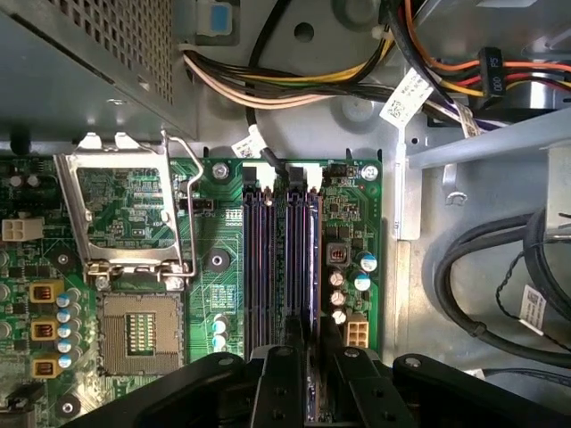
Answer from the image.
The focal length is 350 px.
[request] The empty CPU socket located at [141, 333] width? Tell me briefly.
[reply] The empty CPU socket located at [141, 333]: about 4.0 cm.
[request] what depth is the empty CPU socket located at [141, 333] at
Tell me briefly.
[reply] The depth is 17.2 cm.
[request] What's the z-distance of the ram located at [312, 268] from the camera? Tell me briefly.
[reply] 15.4 cm, roughly.
